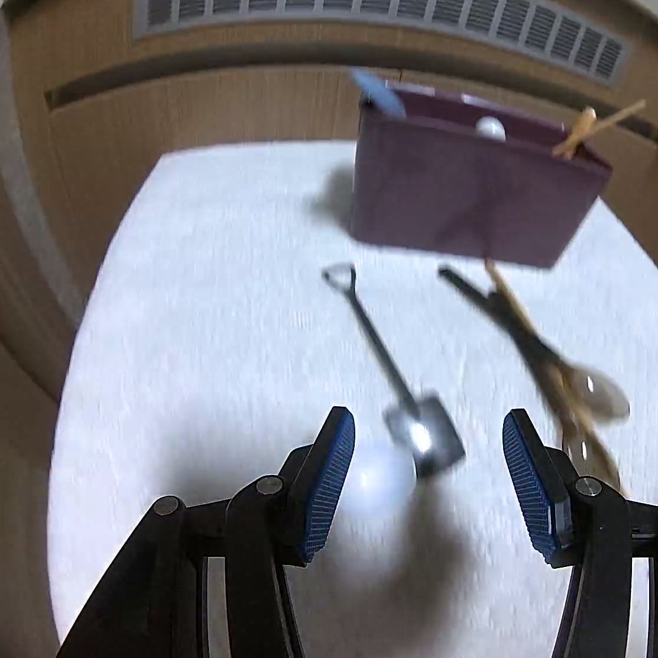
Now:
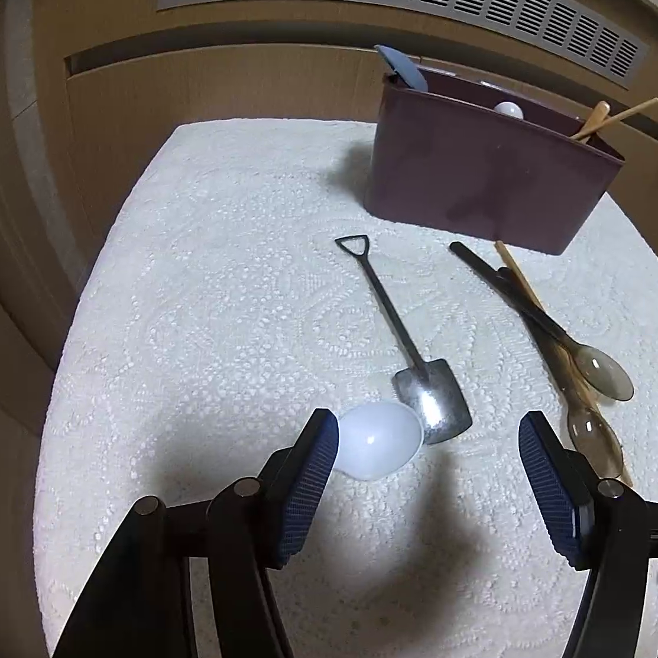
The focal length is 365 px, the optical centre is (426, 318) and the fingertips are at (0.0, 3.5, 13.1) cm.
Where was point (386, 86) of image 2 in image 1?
[363, 113]
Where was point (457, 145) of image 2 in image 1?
[439, 170]
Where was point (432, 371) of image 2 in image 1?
[423, 404]
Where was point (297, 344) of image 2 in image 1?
[288, 384]
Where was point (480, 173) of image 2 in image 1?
[465, 195]
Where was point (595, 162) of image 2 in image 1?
[582, 176]
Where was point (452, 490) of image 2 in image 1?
[447, 519]
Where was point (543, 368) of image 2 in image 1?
[536, 392]
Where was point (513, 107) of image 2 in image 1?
[495, 124]
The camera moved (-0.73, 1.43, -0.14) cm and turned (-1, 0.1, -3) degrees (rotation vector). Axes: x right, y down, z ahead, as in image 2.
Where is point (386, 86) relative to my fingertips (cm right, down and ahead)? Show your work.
Same point in image 1: (363, 113)
Lens distortion: too large to triangulate
Depth by eye ≈ 18.9 cm
Right of the camera ≈ -2.4 cm
Down from the camera ≈ -14.2 cm
Offset = (right, down, depth) - fingertips = (-2.4, -14.2, 18.9) - (0.0, 3.5, 13.1) = (-2.4, -17.7, 5.8) cm
Between the fingers? no
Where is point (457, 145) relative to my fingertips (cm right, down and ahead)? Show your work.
Same point in image 1: (439, 170)
Lens distortion: too large to triangulate
Depth by eye ≈ 21.6 cm
Right of the camera ≈ 2.0 cm
Down from the camera ≈ -11.2 cm
Offset = (right, down, depth) - fingertips = (2.0, -11.2, 21.6) - (0.0, 3.5, 13.1) = (2.0, -14.7, 8.5) cm
Between the fingers? no
